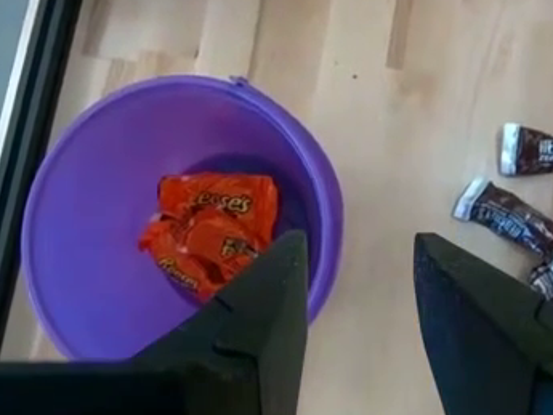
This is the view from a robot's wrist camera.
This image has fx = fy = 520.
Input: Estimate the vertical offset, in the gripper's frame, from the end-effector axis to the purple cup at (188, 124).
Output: 2.4 cm down
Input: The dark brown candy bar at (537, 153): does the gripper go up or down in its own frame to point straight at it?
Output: down
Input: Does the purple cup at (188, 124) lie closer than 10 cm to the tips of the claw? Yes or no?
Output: no
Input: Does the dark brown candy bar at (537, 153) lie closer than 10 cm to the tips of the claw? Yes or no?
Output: no
